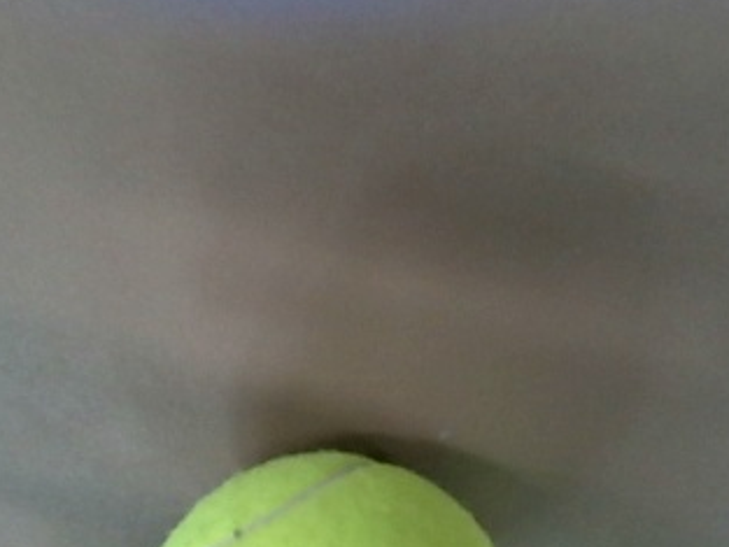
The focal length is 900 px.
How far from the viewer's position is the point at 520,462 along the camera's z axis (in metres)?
0.147

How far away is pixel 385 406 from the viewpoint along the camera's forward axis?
0.144m

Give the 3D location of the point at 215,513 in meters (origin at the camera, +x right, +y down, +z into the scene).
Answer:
(-0.022, 0.035, 0.128)

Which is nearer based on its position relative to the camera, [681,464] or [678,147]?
[678,147]

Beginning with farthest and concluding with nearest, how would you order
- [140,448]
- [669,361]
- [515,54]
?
[140,448] → [669,361] → [515,54]

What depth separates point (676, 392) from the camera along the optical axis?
13.6cm

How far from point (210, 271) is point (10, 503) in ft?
0.231

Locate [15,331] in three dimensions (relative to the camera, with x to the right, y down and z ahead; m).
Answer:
(-0.056, 0.010, 0.145)

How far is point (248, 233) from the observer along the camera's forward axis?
13.1cm

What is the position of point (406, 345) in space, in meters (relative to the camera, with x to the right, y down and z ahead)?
(0.006, 0.011, 0.138)

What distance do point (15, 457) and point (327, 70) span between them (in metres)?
0.094

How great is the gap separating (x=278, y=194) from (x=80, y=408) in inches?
2.21

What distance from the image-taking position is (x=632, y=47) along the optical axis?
0.110 meters

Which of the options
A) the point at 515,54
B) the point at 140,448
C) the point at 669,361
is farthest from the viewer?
the point at 140,448

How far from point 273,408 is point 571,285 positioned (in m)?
0.053

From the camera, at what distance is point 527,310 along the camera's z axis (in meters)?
0.132

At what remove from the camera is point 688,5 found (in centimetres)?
10.7

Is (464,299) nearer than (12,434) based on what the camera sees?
Yes

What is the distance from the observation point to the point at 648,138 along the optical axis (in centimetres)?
11.6

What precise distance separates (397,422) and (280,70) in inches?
2.34

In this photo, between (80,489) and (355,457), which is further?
(80,489)

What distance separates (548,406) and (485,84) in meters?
0.053

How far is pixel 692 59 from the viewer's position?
0.110 meters
